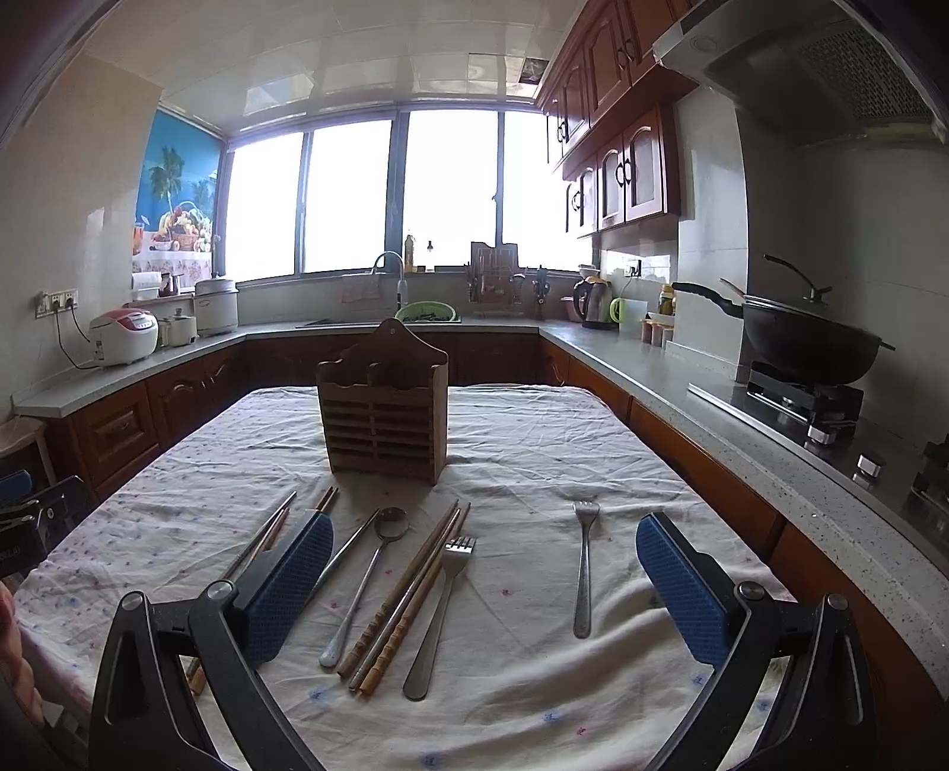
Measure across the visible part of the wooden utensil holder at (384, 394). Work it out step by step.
Real span ≈ 18.8 cm
Edges: (381, 473), (383, 321)
Span in pixels = √((383 − 381)² + (473 − 321)²) = 152 px
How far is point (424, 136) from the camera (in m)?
1.912
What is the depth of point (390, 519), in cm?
32.9
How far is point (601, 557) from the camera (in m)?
0.298
